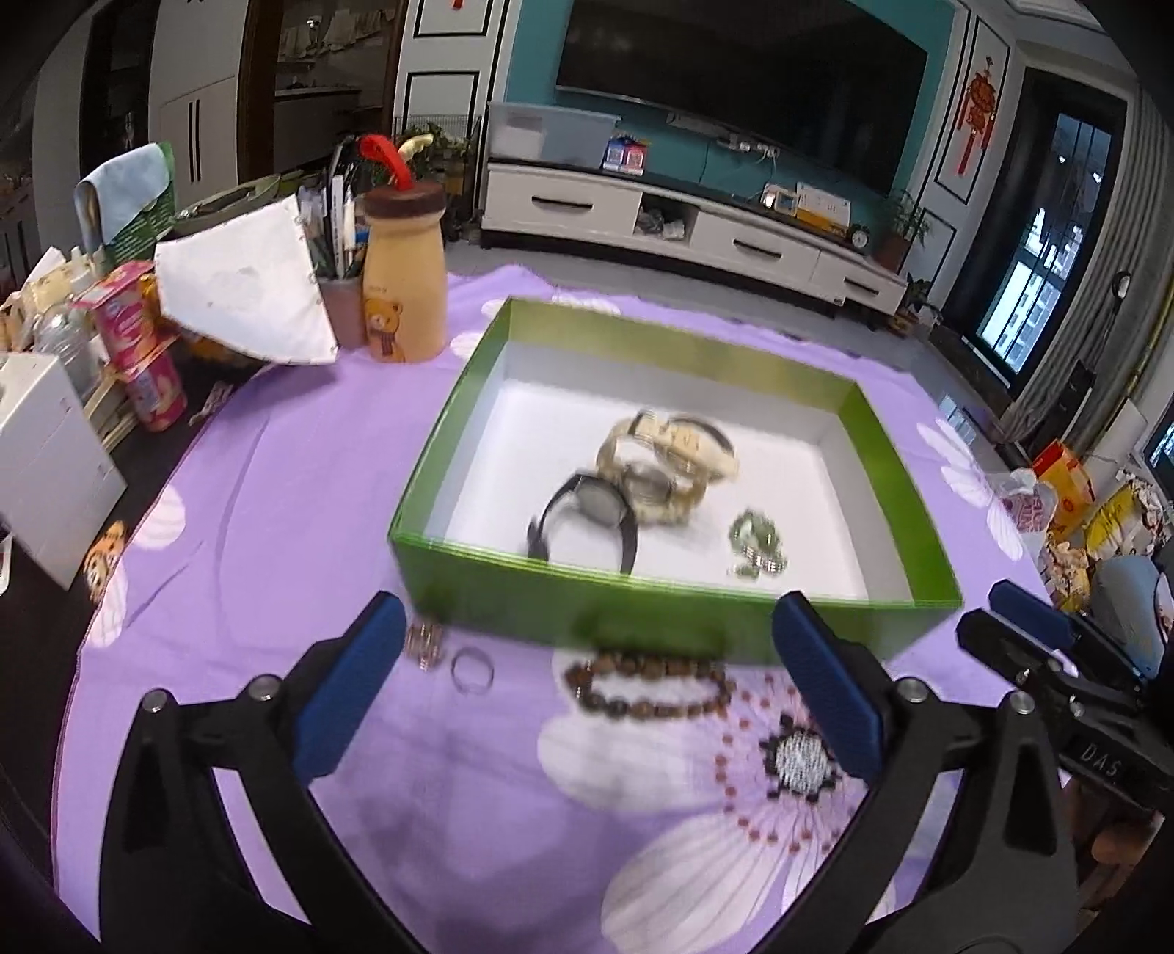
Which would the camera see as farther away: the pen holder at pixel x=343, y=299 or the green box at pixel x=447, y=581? the pen holder
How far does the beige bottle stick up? 131 mm
